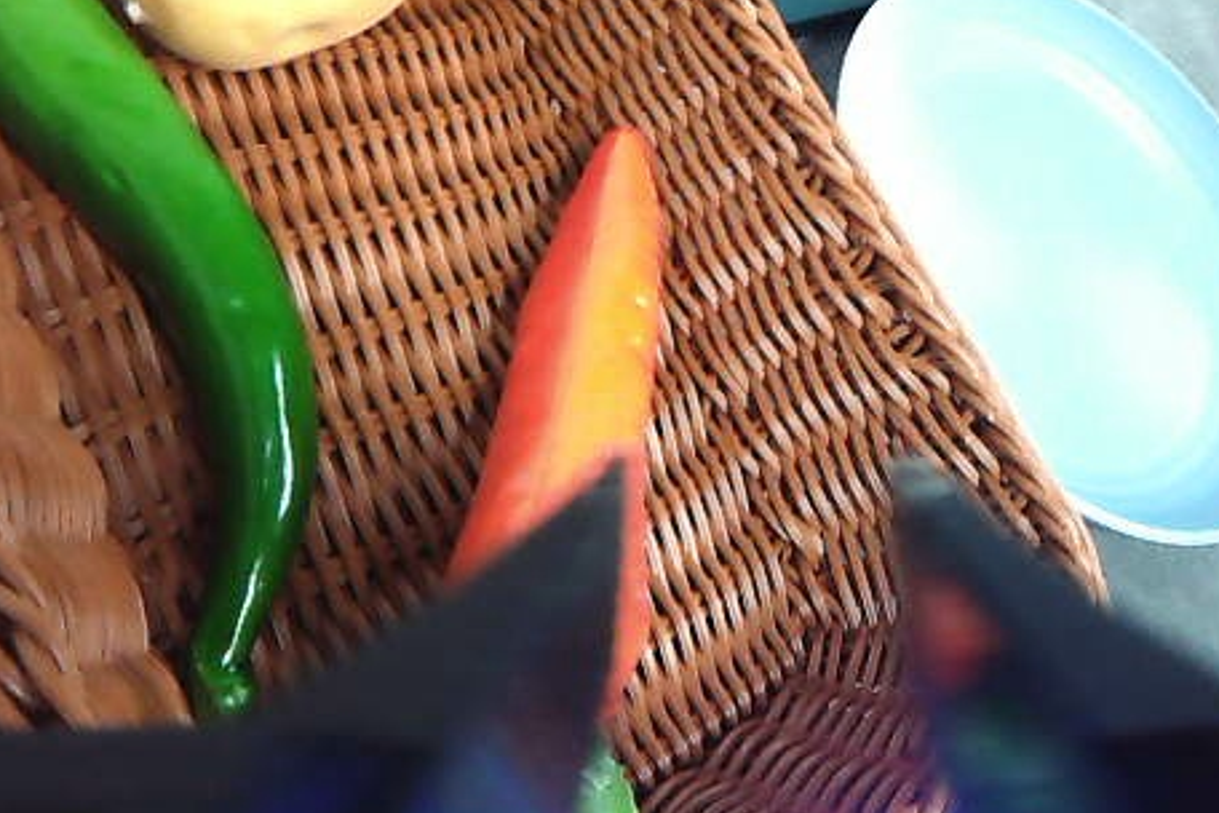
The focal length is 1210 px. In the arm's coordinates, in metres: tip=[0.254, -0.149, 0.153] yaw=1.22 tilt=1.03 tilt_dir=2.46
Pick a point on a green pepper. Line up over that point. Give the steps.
Green pepper: pixel (140, 207)
Where the gripper would land: (416, 737)
Gap right in the picture ≈ -0.073 m
Gap up in the picture ≈ 0.077 m
Picture right, in the arm's axes = (cos(yaw), sin(yaw)) = (cos(1.22), sin(1.22)) = (0.344, 0.939)
Picture up, in the arm's axes = (-sin(yaw), cos(yaw)) = (-0.939, 0.344)
Move = gap right × picture right + gap up × picture up = -0.073 × (0.344, 0.939) + 0.077 × (-0.939, 0.344) = (-0.097, -0.042) m
Target = tip + move = (0.254, -0.149) + (-0.097, -0.042) = (0.157, -0.191) m
Length of the move = √((-0.097)² + (-0.042)²) = 0.106 m
Lined up to begin with (within 0.02 m)? 0.106 ≥ 0.02, so no
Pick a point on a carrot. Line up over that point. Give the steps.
Carrot: pixel (568, 375)
Where the gripper would land: (416, 737)
Gap right in the picture ≈ 0.011 m
Gap up in the picture ≈ 0.064 m
Picture right, in the arm's axes = (cos(yaw), sin(yaw)) = (cos(1.22), sin(1.22)) = (0.344, 0.939)
Picture up, in the arm's axes = (-sin(yaw), cos(yaw)) = (-0.939, 0.344)
Move = gap right × picture right + gap up × picture up = 0.011 × (0.344, 0.939) + 0.064 × (-0.939, 0.344) = (-0.056, 0.032) m
Target = tip + move = (0.254, -0.149) + (-0.056, 0.032) = (0.198, -0.117) m
Length of the move = √((-0.056)² + 0.032²) = 0.064 m
Lined up to begin with (within 0.02 m)? 0.064 ≥ 0.02, so no
